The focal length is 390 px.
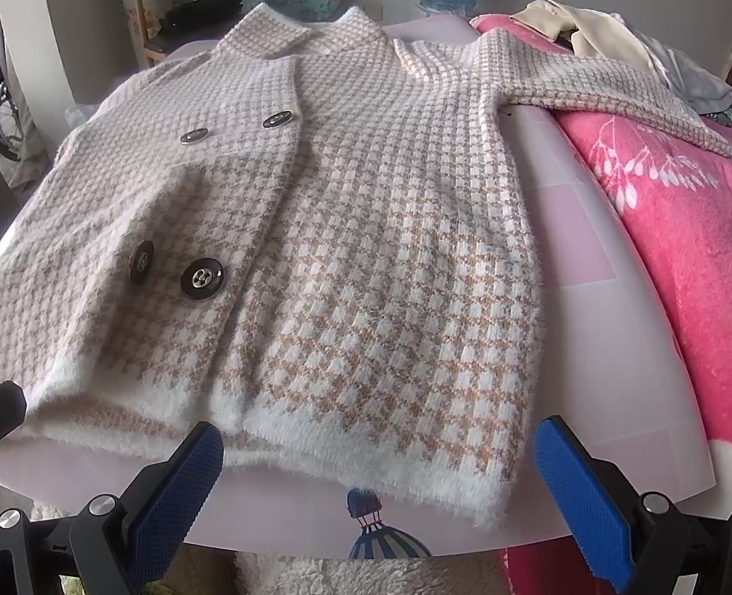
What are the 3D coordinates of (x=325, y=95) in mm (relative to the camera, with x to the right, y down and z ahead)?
(-45, -221, 378)

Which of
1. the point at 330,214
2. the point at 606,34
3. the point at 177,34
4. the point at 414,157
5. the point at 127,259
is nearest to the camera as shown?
the point at 127,259

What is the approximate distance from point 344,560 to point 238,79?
482 mm

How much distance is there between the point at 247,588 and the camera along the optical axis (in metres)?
0.142

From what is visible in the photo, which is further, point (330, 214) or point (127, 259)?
point (330, 214)

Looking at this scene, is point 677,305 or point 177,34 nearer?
point 677,305

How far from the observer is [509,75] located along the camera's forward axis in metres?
0.365

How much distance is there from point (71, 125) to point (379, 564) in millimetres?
1730

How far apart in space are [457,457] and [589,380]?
0.299 feet

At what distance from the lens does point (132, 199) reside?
0.801 feet

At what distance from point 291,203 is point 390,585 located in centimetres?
23.5

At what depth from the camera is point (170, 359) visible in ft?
0.600

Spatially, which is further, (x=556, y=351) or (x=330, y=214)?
(x=330, y=214)

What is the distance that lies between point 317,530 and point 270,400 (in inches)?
2.61

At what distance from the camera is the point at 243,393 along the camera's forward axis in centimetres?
17.7

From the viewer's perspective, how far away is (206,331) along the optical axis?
0.193 metres

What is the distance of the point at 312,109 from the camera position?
350 mm

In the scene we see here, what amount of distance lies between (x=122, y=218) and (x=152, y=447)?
0.157 m

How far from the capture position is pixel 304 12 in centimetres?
142.6

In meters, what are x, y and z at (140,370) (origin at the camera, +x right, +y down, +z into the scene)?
(-0.121, 0.037, 0.178)

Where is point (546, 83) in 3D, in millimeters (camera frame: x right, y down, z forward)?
(201, -247, 356)

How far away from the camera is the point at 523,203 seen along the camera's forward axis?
0.255 metres

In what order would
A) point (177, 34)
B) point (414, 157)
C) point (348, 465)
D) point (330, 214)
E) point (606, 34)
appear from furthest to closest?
point (177, 34) > point (606, 34) > point (414, 157) > point (330, 214) > point (348, 465)
